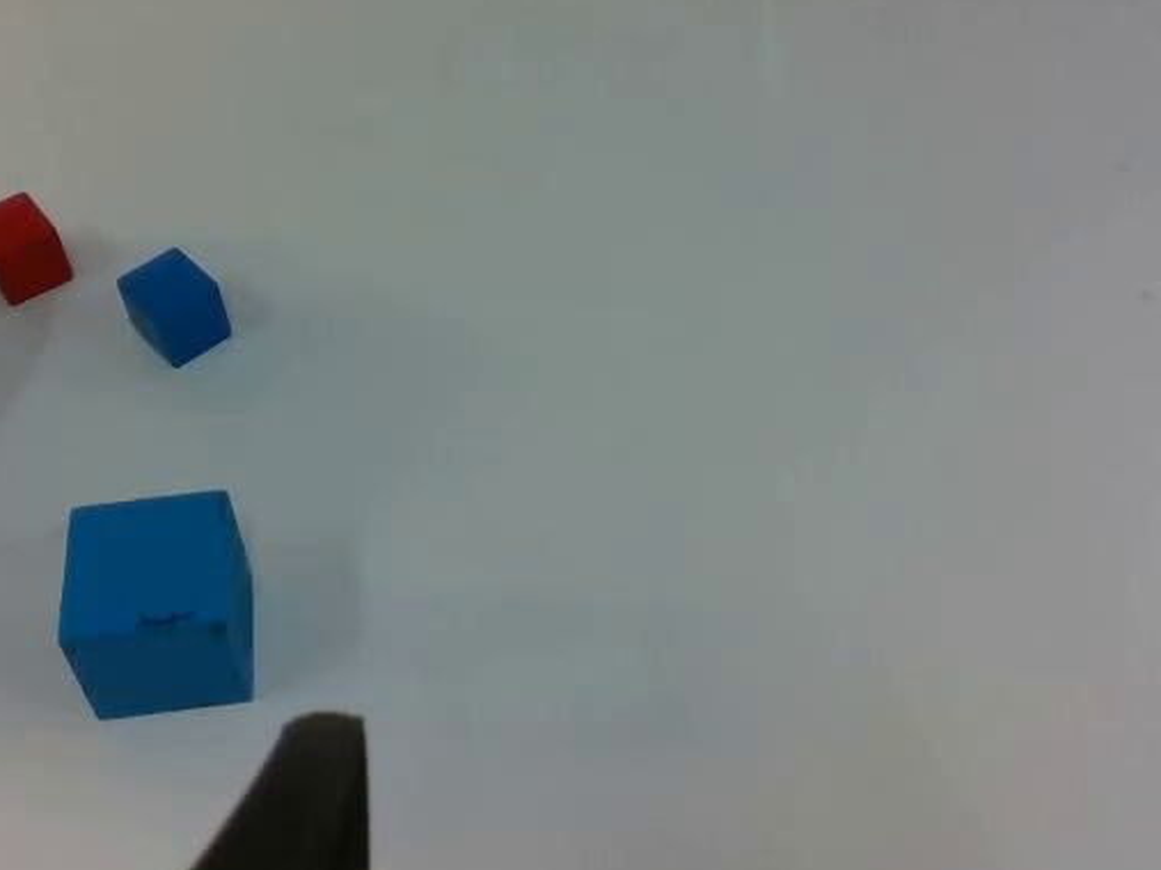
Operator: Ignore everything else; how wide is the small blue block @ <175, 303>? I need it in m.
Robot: 0.035 metres
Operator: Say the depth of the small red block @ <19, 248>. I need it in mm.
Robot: 553 millimetres
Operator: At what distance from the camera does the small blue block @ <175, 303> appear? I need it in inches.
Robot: 20.7 inches
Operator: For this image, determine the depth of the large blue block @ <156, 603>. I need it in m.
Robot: 0.411 metres
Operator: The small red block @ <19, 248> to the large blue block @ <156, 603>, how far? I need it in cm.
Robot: 20.4 centimetres
